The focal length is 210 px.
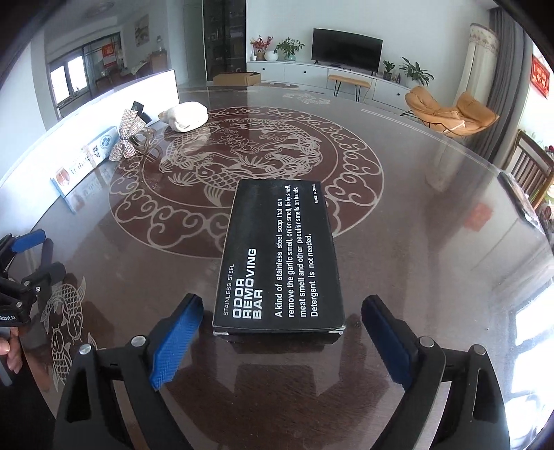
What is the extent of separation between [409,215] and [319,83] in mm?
2811

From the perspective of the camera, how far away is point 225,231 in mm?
158

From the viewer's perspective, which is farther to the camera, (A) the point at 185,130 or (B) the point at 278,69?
(B) the point at 278,69

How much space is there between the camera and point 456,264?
0.14 metres

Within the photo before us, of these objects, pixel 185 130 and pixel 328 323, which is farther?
pixel 185 130

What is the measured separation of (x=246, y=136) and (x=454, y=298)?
29.4cm

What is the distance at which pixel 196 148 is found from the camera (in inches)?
9.52

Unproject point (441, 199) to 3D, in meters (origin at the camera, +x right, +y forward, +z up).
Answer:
(0.192, 0.197, 0.046)

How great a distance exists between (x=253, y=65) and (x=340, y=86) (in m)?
1.29

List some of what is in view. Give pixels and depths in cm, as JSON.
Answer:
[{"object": "black box", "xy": [279, 260], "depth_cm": 10.3}]

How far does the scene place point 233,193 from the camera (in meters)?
0.18

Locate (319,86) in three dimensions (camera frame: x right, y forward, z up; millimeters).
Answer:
(494, 2199, 1944)

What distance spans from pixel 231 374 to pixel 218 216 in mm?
117

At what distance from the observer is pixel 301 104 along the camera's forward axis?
0.37 meters

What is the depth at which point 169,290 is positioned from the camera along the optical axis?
0.12 meters

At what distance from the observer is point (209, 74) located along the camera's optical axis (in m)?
2.65

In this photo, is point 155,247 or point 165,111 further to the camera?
point 165,111

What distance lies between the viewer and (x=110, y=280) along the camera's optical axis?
0.409 ft
